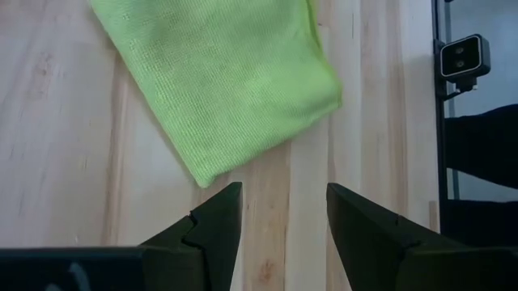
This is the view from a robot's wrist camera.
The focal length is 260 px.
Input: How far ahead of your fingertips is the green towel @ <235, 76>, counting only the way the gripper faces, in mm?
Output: 118
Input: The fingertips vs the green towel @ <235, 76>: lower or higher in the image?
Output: lower
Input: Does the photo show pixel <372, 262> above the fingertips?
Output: no
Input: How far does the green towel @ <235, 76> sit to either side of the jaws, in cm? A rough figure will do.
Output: left by 3
